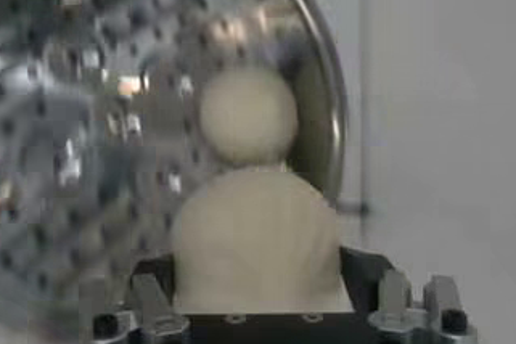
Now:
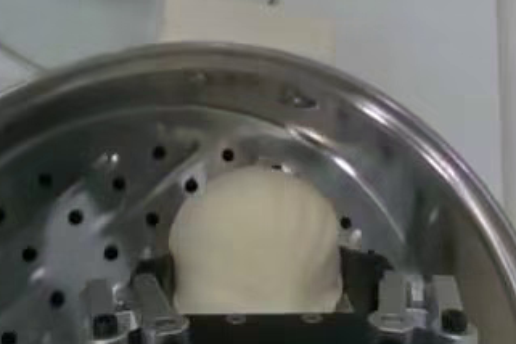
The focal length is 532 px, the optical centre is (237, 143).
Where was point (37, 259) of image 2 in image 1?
[21, 12]
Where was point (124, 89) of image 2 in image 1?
out of view
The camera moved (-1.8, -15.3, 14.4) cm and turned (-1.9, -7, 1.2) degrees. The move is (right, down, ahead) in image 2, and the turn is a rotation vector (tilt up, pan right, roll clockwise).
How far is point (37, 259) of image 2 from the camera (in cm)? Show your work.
In image 1: (21, 12)
Lens distortion: small
Without the rotation = (21, 12) rotated by (1.9, 7, -1.2) degrees = (89, 3)
Disparity in y = 3 - 259 = -256 px
Pixels from centre = 3 - 143 = -140 px
Depth = (focal length * move down - pixels from centre * move ahead) / disparity = (532 * (-15.3) - (-140) * 14.4) / (-256) = (-8139.6 - (-2016)) / (-256) = -6123.6 / (-256) = 23.9 cm
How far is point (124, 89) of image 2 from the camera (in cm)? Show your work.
In image 1: out of view, so can't triangulate
Depth: about 24.0 cm
